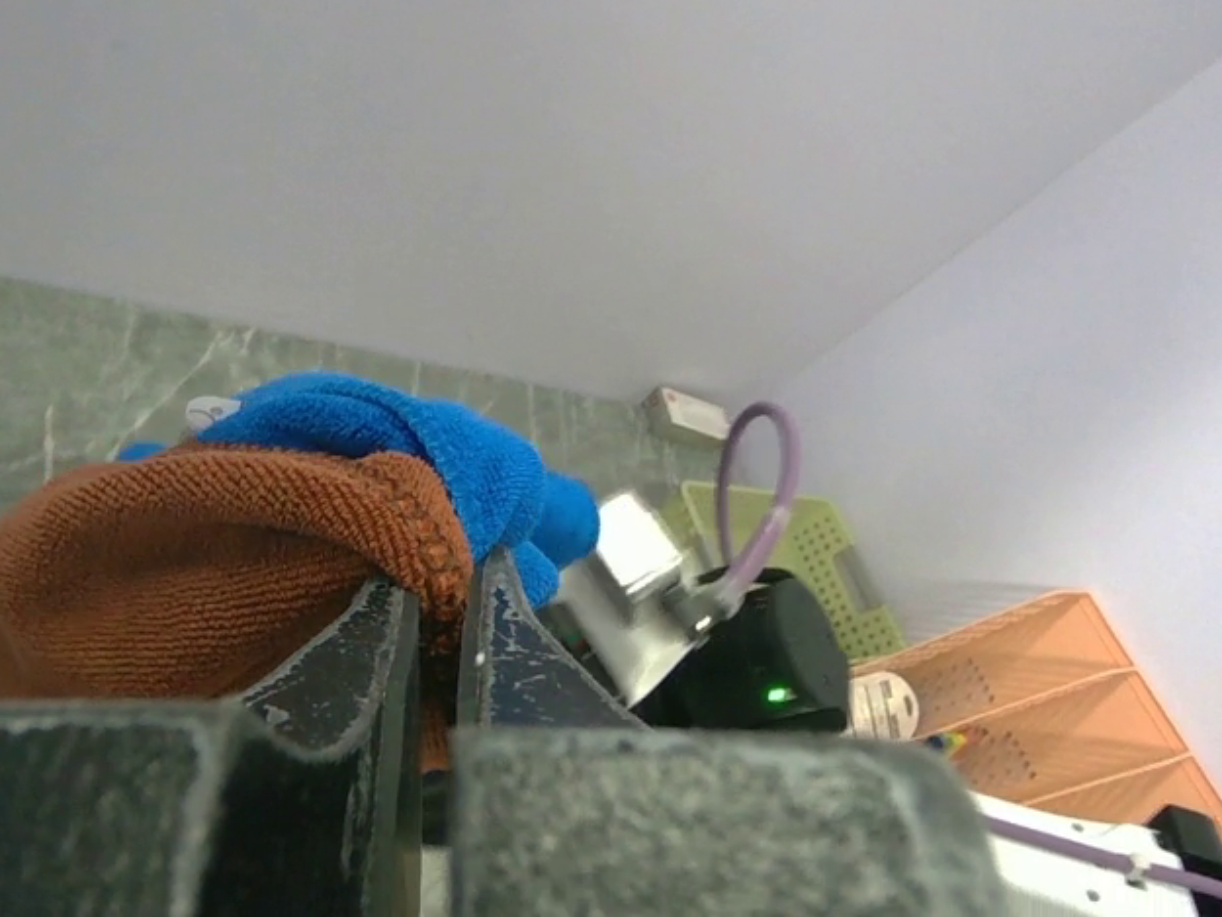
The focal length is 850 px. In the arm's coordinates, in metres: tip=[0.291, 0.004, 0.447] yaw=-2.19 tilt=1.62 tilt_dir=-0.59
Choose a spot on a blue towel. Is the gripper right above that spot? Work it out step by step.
Blue towel: at (419, 440)
Going straight down, the gripper lands: below the picture
Offset right in the picture ≈ -0.015 m
Offset up in the picture ≈ 0.010 m
Picture right, in the arm's axes = (cos(yaw), sin(yaw)) = (cos(-2.19), sin(-2.19)) = (-0.580, -0.814)
Picture up, in the arm's axes = (-sin(yaw), cos(yaw)) = (0.814, -0.580)
Move = offset right × picture right + offset up × picture up = -0.015 × (-0.580, -0.814) + 0.010 × (0.814, -0.580) = (0.017, 0.006) m
Target = tip + move = (0.291, 0.004) + (0.017, 0.006) = (0.308, 0.010) m
Distance to move = √(0.017² + 0.006²) = 0.018 m
Lined up (within 0.02 m)? 0.018 < 0.02, so yes
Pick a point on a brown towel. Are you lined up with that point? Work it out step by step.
Brown towel: at (155, 566)
Going straight down, the gripper lands: below the picture
Offset right in the picture ≈ -0.047 m
Offset up in the picture ≈ -0.012 m (measured parallel to the ground, though from here the point appears above the landing spot)
Picture right, in the arm's axes = (cos(yaw), sin(yaw)) = (cos(-2.19), sin(-2.19)) = (-0.580, -0.814)
Picture up, in the arm's axes = (-sin(yaw), cos(yaw)) = (0.814, -0.580)
Move = offset right × picture right + offset up × picture up = -0.047 × (-0.580, -0.814) + (-0.012) × (0.814, -0.580) = (0.017, 0.045) m
Target = tip + move = (0.291, 0.004) + (0.017, 0.045) = (0.308, 0.049) m
Distance to move = √(0.017² + 0.045²) = 0.048 m
Lined up (within 0.02 m)? 0.048 ≥ 0.02, so no
